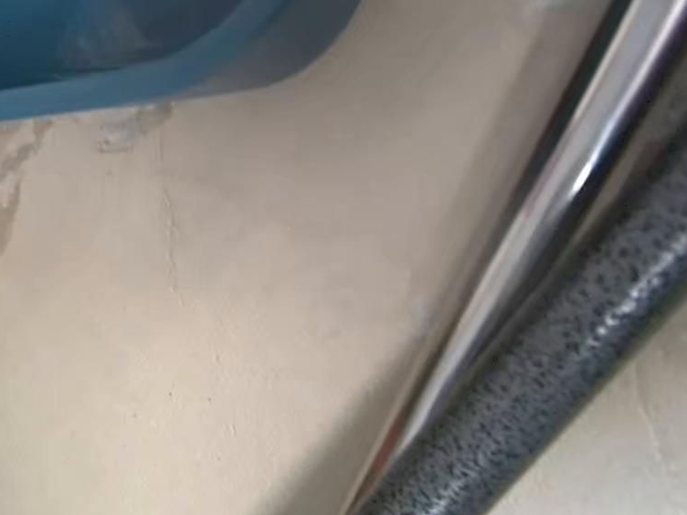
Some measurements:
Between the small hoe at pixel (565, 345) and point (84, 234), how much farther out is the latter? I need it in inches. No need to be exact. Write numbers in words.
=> four inches
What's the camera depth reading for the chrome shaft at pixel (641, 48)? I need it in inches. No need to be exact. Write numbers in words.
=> seven inches
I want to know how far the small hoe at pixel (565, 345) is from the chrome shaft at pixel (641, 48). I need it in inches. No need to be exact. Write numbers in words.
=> three inches
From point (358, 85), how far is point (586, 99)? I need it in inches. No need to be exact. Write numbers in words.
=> three inches
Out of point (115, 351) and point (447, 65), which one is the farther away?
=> point (115, 351)
